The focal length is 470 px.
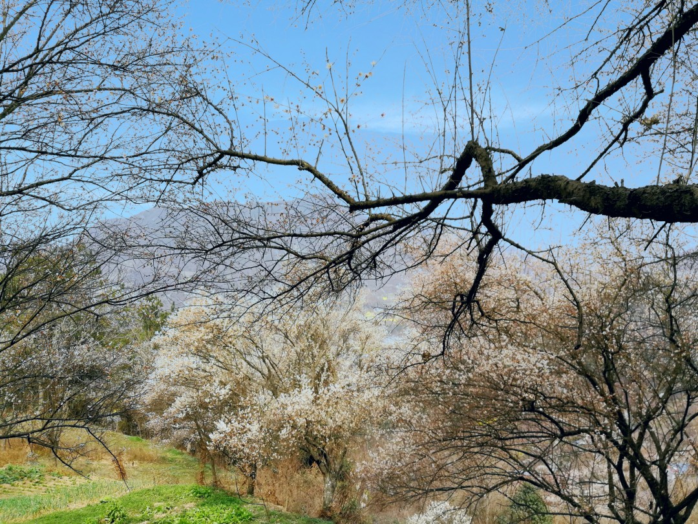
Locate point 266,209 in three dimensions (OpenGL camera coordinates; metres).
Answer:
(-0.58, 0.37, -3.36)

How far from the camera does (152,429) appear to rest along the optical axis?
24312mm

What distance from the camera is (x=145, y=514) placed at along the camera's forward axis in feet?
31.8

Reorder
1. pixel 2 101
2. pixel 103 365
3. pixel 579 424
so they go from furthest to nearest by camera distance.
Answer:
1. pixel 103 365
2. pixel 579 424
3. pixel 2 101

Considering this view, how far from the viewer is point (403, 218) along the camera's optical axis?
3107 mm

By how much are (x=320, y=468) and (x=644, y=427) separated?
7.68 m

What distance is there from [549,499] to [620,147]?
32.3 feet

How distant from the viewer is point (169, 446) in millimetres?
24234

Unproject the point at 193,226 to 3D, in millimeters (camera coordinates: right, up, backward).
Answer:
(-1069, 242, -3268)

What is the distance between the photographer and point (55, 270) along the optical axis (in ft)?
17.5

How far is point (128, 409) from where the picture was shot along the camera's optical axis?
5.61 m

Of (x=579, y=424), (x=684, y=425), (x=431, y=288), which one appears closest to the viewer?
(x=684, y=425)

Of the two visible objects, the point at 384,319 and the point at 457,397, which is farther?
the point at 457,397

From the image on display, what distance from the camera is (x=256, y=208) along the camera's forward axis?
10.9 feet

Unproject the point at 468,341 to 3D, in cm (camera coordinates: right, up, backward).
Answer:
(196, -130, -776)

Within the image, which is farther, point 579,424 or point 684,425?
point 579,424

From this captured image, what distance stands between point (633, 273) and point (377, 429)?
7254mm

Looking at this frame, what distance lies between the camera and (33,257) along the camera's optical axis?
5480mm

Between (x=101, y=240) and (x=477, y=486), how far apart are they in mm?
5132

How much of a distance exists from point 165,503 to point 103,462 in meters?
9.83

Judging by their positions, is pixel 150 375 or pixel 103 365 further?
pixel 150 375

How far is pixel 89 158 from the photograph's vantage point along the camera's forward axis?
451 cm

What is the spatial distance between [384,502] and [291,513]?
2.43 m
